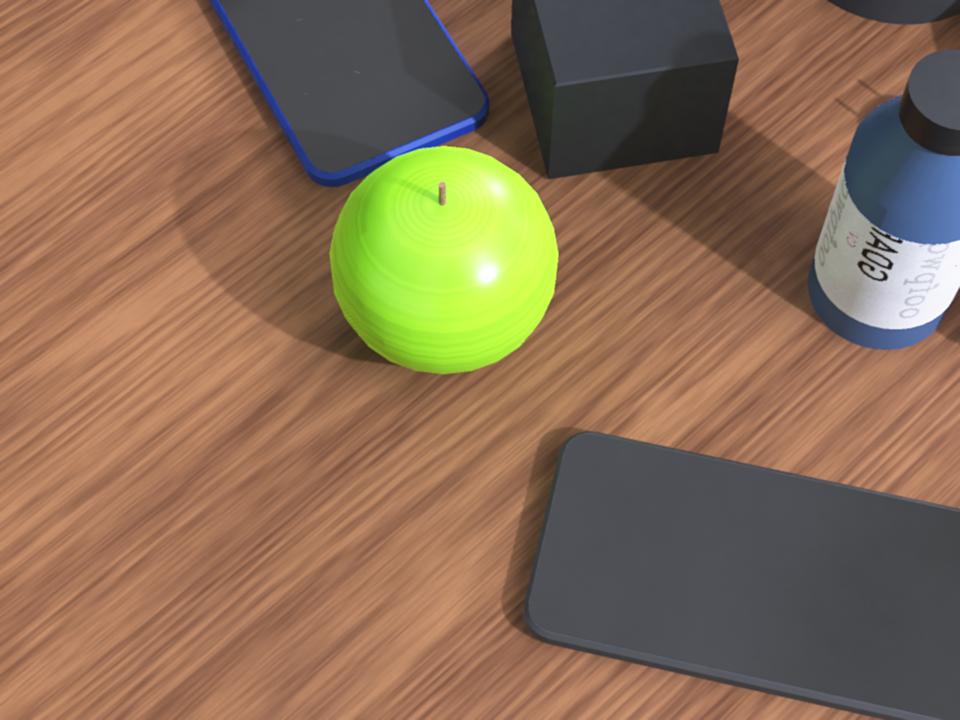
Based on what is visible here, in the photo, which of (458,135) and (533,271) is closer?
(533,271)

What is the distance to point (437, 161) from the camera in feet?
1.839

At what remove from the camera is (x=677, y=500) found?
0.568 meters

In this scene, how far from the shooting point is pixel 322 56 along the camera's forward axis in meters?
0.654

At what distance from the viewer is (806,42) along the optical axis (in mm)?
669

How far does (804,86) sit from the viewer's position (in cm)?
65.9

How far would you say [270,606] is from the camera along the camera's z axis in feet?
1.831

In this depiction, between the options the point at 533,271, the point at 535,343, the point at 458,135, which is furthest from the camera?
the point at 458,135

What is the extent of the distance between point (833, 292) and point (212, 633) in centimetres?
23.7

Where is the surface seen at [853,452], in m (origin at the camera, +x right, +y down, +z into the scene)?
(0.126, 0.031, 0.586)

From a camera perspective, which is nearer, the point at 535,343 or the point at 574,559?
the point at 574,559

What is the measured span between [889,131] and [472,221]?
5.19 inches

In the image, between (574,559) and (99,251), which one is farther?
(99,251)

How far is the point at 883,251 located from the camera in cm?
55.4

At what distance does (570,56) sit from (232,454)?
17.8 centimetres

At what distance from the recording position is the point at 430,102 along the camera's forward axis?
64.4 cm

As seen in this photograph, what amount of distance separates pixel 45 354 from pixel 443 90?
17.5cm

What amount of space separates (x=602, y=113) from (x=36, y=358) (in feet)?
0.705

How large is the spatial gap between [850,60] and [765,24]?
0.036 metres

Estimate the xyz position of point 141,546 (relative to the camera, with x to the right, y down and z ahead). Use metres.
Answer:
(-0.111, 0.061, 0.568)

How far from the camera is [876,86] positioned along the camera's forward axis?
65.9cm

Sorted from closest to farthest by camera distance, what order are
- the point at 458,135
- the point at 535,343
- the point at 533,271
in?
1. the point at 533,271
2. the point at 535,343
3. the point at 458,135

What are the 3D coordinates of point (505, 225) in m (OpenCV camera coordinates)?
(0.008, -0.043, 0.550)
